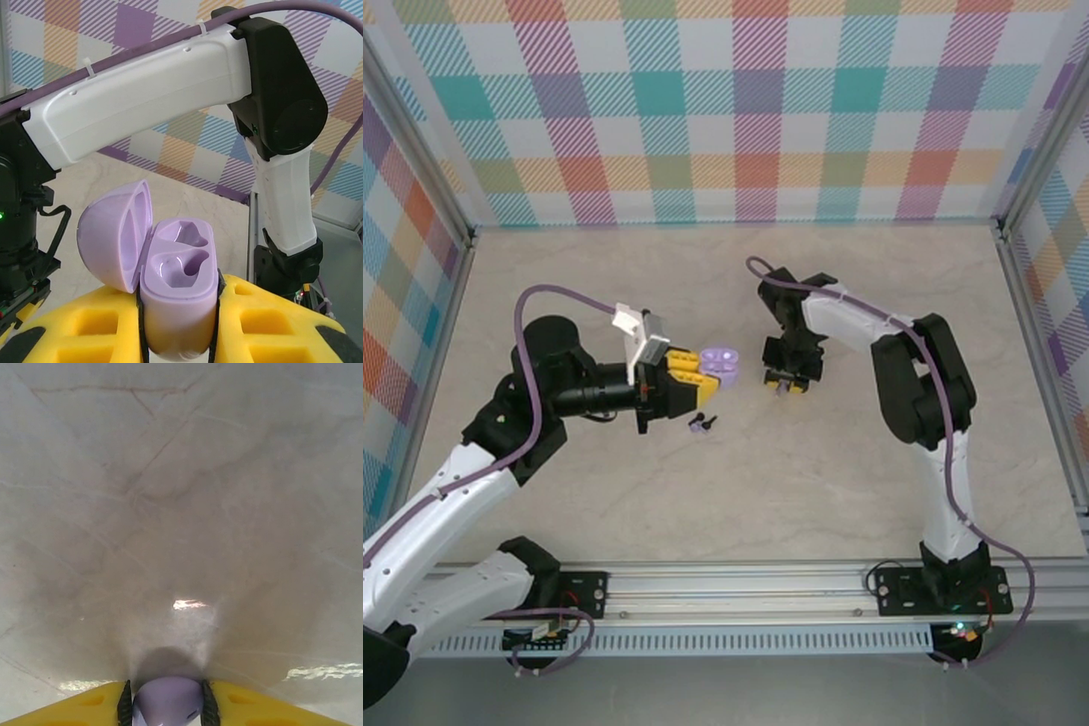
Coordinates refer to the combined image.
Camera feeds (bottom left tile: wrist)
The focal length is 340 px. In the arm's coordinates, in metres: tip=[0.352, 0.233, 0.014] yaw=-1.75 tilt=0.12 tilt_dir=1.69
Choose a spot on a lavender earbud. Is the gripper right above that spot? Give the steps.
Lavender earbud: pixel (166, 706)
Spot straight below the gripper: (165, 699)
Gap right in the picture ≈ 0.000 m
Gap up in the picture ≈ 0.003 m
Picture right, in the arm's axes = (cos(yaw), sin(yaw)) = (cos(-1.75), sin(-1.75)) = (-0.178, -0.984)
Picture up, in the arm's axes = (-sin(yaw), cos(yaw)) = (0.984, -0.178)
Move = gap right · picture right + gap up · picture up = 0.000 · (-0.178, -0.984) + 0.003 · (0.984, -0.178) = (0.003, -0.001) m
New position = tip + move = (0.352, 0.233) + (0.003, -0.001) = (0.355, 0.232) m
Length of the move = √(0.003² + (-0.001)²) = 0.003 m
Lined up (within 0.02 m)? 0.003 < 0.02, so yes
